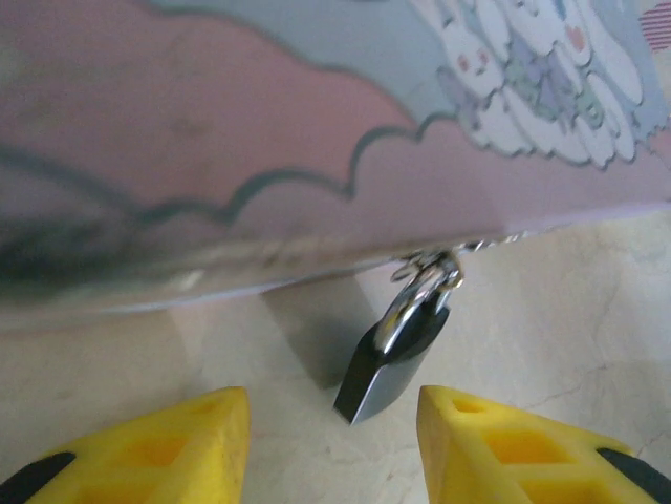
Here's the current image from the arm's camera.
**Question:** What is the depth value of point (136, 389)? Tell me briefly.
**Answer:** About 87 mm.

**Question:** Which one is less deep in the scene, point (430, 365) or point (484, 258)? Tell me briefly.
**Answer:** Point (430, 365) is nearer.

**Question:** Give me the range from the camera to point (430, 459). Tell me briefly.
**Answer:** Roughly 83 mm from the viewpoint.

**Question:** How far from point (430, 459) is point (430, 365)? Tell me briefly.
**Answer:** Straight line: 62 mm.

